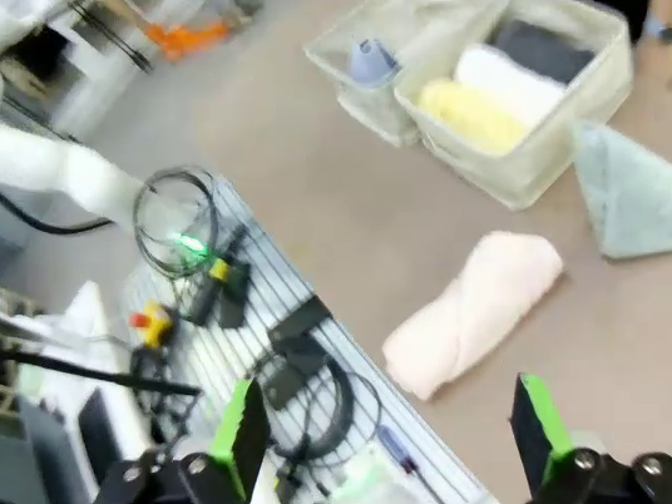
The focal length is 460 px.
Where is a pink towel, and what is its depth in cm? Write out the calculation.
Pixel: (509, 272)
Endpoints: (401, 385), (541, 237)
Span in pixels = sqrt((541 - 401)**2 + (385 - 237)**2) = 204 px
Physical span ~ 23.7 cm
Depth = focal length * physical span / span in pixels = 460 * 23.7 / 204 = 53.4 cm
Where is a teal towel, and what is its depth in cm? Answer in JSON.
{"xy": [651, 207], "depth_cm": 43.5}
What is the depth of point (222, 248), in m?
0.996
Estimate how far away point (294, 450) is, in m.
0.754
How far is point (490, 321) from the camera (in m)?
0.506
